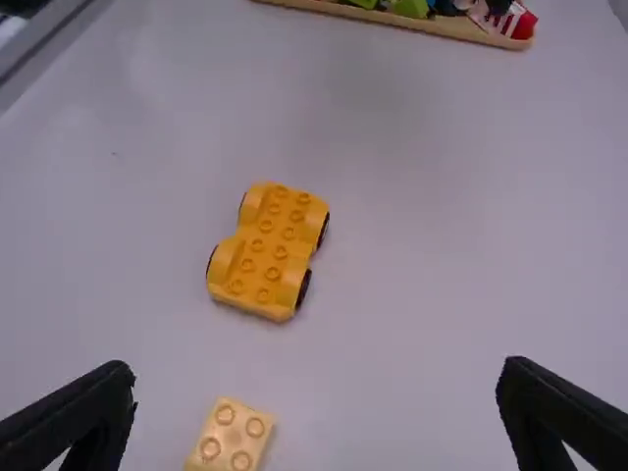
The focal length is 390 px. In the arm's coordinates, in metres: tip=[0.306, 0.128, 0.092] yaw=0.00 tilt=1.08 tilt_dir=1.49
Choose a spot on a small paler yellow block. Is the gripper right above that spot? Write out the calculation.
Small paler yellow block: at (236, 431)
Where the gripper would land: (281, 452)
Offset right in the picture ≈ -0.024 m
Offset up in the picture ≈ 0.007 m
Picture right, in the arm's axes = (cos(yaw), sin(yaw)) = (cos(0.00), sin(0.00)) = (1.000, 0.000)
Picture up, in the arm's axes = (-sin(yaw), cos(yaw)) = (0.000, 1.000)
Move = offset right * picture right + offset up * picture up = -0.024 * (1.000, 0.000) + 0.007 * (0.000, 1.000) = (-0.024, 0.007) m
Target = tip + move = (0.306, 0.128) + (-0.024, 0.007) = (0.282, 0.135) m
Distance to move = sqrt((-0.024)^2 + 0.007^2) = 0.025 m
Lined up (within 0.02 m)? 0.025 >= 0.02, so no
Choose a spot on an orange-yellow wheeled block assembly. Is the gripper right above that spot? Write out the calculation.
Orange-yellow wheeled block assembly: at (258, 269)
Where the gripper would land: (281, 452)
Offset right in the picture ≈ -0.021 m
Offset up in the picture ≈ 0.097 m
Picture right, in the arm's axes = (cos(yaw), sin(yaw)) = (cos(0.00), sin(0.00)) = (1.000, 0.000)
Picture up, in the arm's axes = (-sin(yaw), cos(yaw)) = (0.000, 1.000)
Move = offset right * picture right + offset up * picture up = -0.021 * (1.000, 0.000) + 0.097 * (0.000, 1.000) = (-0.021, 0.097) m
Target = tip + move = (0.306, 0.128) + (-0.021, 0.097) = (0.285, 0.225) m
Distance to move = sqrt((-0.021)^2 + 0.097^2) = 0.099 m
Lined up (within 0.02 m)? 0.099 >= 0.02, so no
